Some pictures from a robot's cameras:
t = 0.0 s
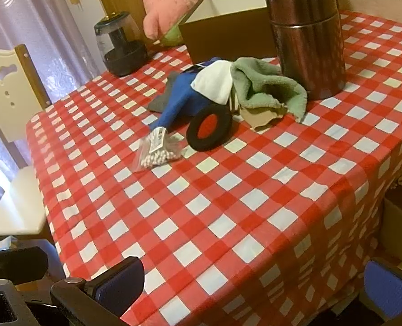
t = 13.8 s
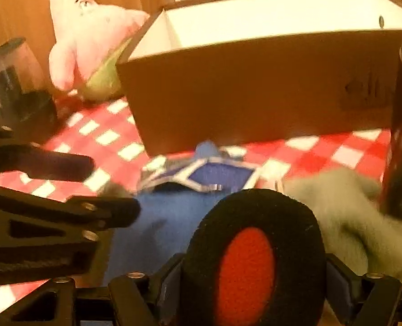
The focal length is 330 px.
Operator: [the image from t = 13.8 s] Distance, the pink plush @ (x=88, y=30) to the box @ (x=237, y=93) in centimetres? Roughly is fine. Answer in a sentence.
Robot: The vector from the pink plush @ (x=88, y=30) to the box @ (x=237, y=93) has a length of 28 centimeters.
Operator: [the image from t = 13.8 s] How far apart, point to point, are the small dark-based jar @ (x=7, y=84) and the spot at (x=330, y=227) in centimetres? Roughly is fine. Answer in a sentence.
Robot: The straight-line distance between the small dark-based jar @ (x=7, y=84) and the spot at (x=330, y=227) is 45 centimeters.
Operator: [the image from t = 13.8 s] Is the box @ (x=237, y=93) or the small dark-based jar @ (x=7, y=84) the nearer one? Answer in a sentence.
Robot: Of the box @ (x=237, y=93) and the small dark-based jar @ (x=7, y=84), the shallower in depth is the box.
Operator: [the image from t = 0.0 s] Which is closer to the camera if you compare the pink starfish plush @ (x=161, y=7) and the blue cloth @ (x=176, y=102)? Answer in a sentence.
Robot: Comparing the pink starfish plush @ (x=161, y=7) with the blue cloth @ (x=176, y=102), the nearer to the camera is the blue cloth.
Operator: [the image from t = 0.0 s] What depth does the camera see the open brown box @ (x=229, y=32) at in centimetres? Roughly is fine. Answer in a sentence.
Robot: The distance between the camera and the open brown box @ (x=229, y=32) comes out to 67 centimeters.
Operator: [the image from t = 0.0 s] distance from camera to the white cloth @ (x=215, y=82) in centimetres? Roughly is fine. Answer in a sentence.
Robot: The depth of the white cloth @ (x=215, y=82) is 57 centimeters.
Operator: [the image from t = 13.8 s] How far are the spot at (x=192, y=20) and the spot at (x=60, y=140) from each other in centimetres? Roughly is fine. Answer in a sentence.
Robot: The estimated distance from the spot at (x=60, y=140) to the spot at (x=192, y=20) is 27 centimeters.
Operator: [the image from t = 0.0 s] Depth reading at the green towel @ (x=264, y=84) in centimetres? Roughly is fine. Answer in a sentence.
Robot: Looking through the camera, the green towel @ (x=264, y=84) is about 52 centimeters away.
